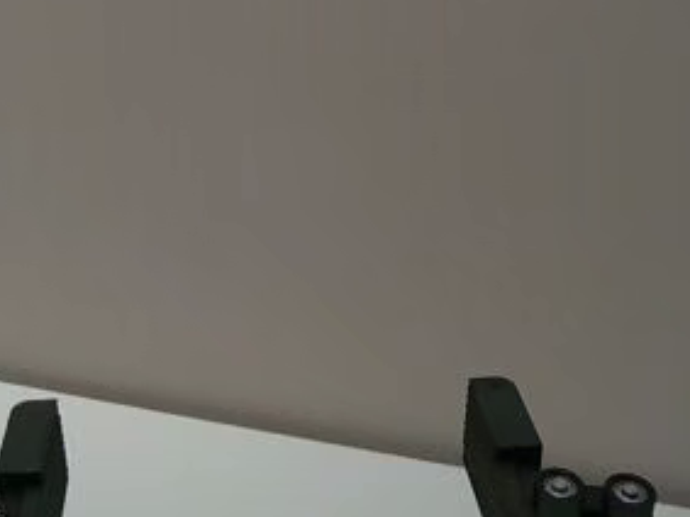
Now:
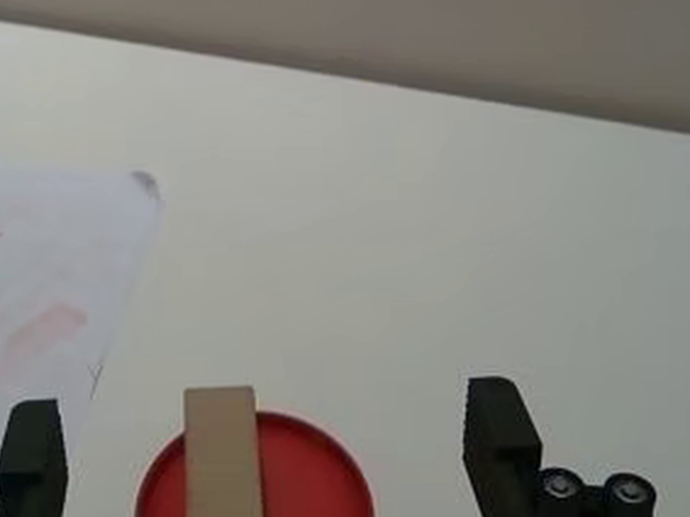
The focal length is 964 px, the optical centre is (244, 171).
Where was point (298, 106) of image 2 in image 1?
[309, 476]
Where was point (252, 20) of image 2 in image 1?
[263, 389]
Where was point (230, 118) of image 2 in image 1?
[246, 489]
